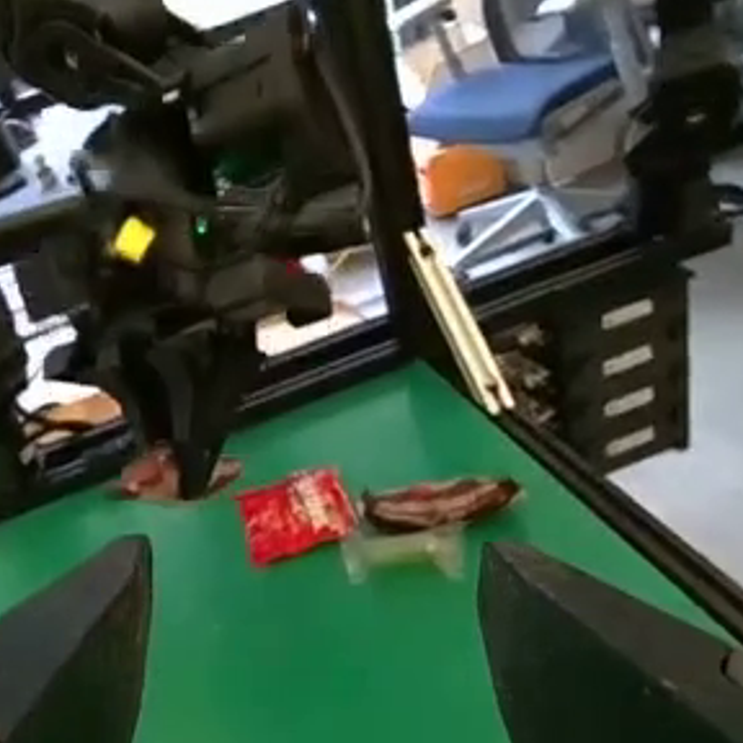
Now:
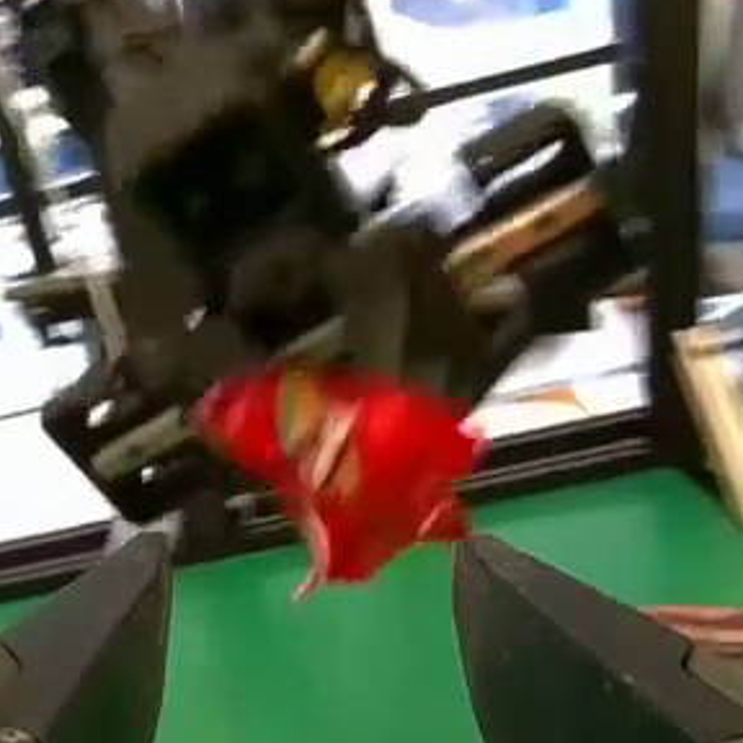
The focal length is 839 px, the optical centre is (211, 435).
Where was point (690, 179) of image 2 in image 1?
[385, 93]
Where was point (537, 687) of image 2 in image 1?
on the gripper
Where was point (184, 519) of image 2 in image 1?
out of view
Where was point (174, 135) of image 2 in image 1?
moved
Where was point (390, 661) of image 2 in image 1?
[173, 581]
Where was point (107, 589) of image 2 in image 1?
on the gripper
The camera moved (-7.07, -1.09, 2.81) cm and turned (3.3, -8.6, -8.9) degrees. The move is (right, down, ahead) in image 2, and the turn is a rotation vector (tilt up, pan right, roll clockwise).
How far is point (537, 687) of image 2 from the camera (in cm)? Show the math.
Same point in image 1: it moves with the camera, so can't triangulate
Estimated depth ≈ 8.2 cm
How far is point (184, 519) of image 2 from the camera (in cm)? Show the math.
Same point in image 1: out of view, so can't triangulate
Estimated depth ≈ 66.0 cm
